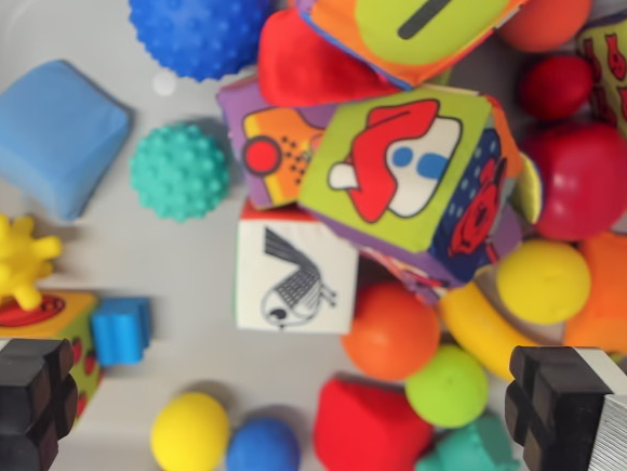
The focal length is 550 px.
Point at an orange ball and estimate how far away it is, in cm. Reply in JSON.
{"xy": [556, 13], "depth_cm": 35.0}
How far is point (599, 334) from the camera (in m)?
0.42
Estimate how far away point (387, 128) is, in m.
0.27
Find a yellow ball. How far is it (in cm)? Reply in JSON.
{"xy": [190, 432], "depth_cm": 41.4}
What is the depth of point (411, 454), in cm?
44.0
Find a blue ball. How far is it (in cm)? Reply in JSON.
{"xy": [265, 444], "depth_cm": 43.2}
